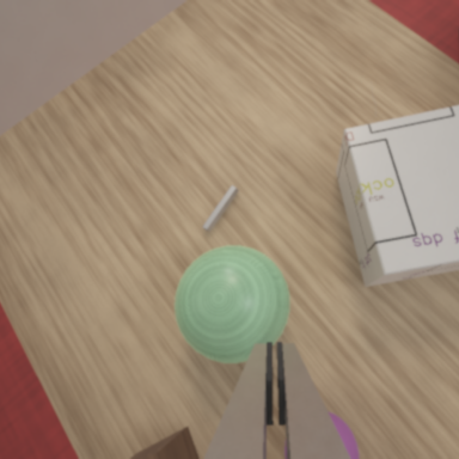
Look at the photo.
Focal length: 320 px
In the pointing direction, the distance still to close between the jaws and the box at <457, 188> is 6.0cm.
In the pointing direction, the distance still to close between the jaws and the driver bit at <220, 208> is 12.4cm.
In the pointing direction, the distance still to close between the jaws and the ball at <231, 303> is 3.8cm.
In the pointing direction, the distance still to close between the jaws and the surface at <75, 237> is 13.4cm.
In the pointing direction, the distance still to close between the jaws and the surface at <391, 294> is 9.3cm.
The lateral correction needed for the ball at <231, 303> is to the left.
